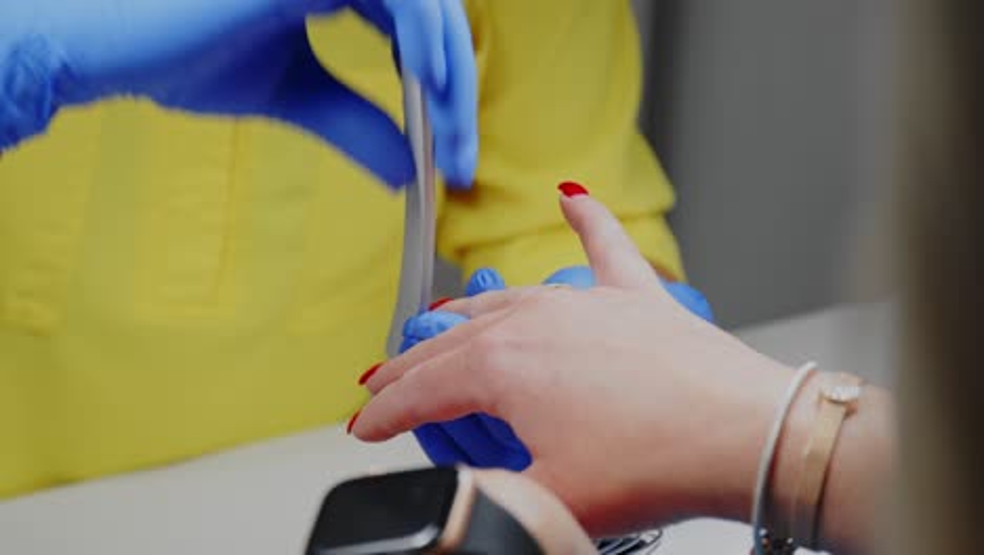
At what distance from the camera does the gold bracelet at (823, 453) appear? About 76.3 cm.
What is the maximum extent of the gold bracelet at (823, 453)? 6.0 cm end to end.
